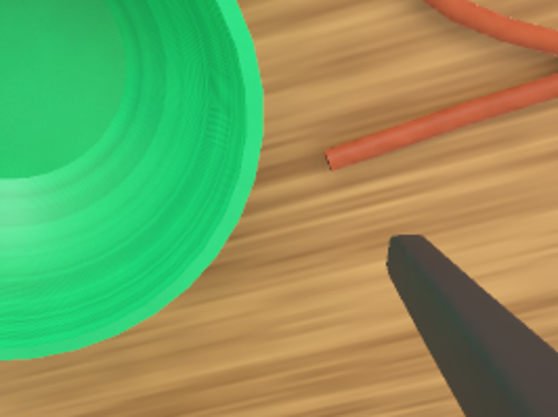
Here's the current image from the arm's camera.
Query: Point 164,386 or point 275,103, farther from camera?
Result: point 164,386
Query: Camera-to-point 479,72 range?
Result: 18.8 cm
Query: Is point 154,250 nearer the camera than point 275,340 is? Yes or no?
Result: yes
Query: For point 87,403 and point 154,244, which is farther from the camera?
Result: point 87,403
